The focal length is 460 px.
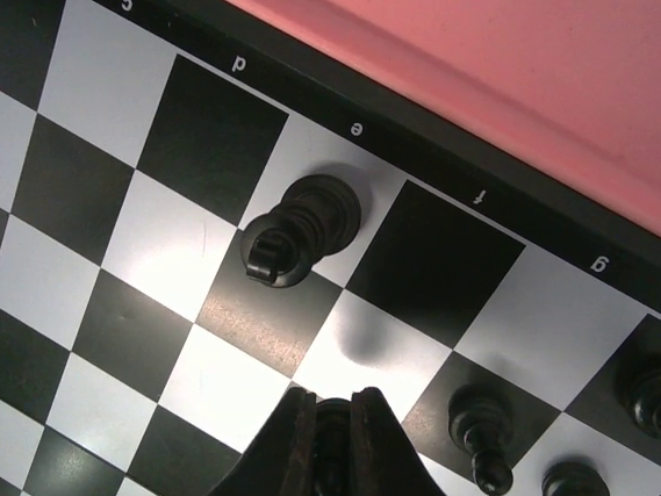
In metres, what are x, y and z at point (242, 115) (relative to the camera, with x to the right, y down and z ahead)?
(-0.021, -0.032, 0.110)

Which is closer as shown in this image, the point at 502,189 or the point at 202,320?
the point at 502,189

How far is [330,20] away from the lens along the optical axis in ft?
0.36

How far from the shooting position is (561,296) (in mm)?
106

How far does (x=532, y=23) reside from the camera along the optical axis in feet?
0.35

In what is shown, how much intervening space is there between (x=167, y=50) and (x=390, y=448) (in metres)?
0.10

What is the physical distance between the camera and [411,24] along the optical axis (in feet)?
0.36

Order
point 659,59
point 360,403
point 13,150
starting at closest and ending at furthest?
point 360,403 < point 659,59 < point 13,150

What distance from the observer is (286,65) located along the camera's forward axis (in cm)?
10.5

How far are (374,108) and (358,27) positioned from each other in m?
0.02

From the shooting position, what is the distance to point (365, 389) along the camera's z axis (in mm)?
88

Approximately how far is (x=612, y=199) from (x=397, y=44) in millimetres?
62

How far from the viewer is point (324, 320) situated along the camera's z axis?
120 mm

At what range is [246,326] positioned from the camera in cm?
12.5

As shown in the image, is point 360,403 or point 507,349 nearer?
point 360,403

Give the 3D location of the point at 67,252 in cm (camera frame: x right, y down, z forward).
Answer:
(-7.6, 0.1, 13.1)

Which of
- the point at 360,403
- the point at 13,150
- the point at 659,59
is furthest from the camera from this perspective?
the point at 13,150

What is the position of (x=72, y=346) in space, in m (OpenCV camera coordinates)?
(-0.079, 0.030, 0.139)

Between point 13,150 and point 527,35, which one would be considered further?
point 13,150

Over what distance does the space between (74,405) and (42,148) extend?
8.1cm

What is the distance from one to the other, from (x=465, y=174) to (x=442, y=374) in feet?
0.17

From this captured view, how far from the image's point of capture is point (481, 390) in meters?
0.12

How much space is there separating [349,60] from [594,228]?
67 millimetres
